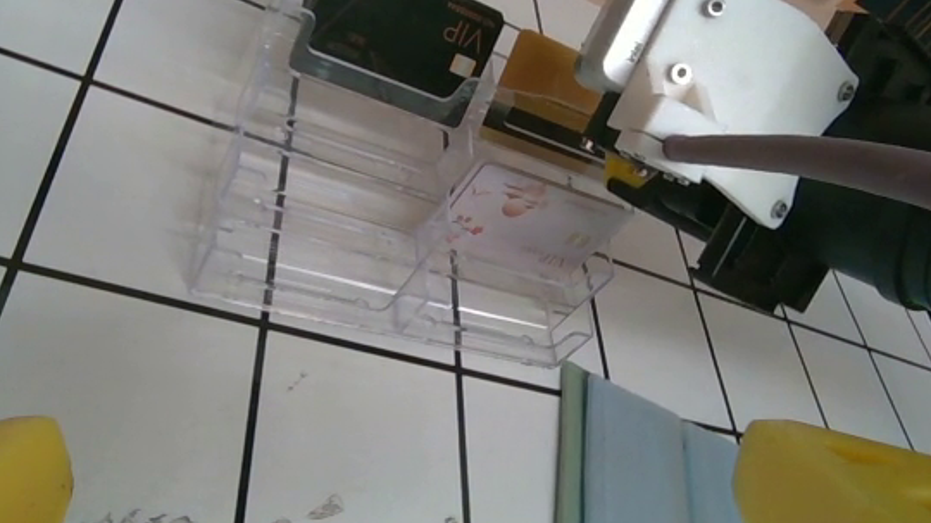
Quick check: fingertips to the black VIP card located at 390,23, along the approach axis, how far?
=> The black VIP card located at 390,23: 21.7 centimetres.
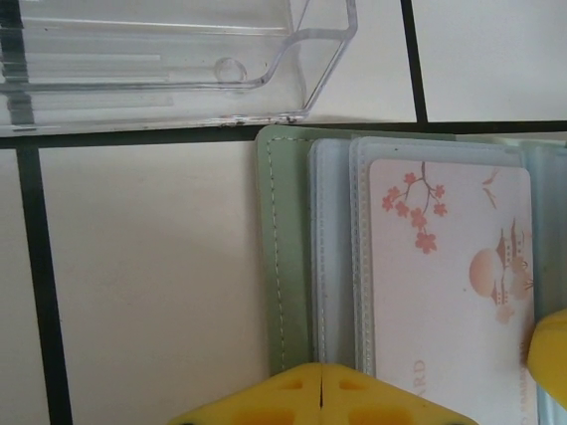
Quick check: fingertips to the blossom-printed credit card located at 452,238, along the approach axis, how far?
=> The blossom-printed credit card: 2.3 centimetres.
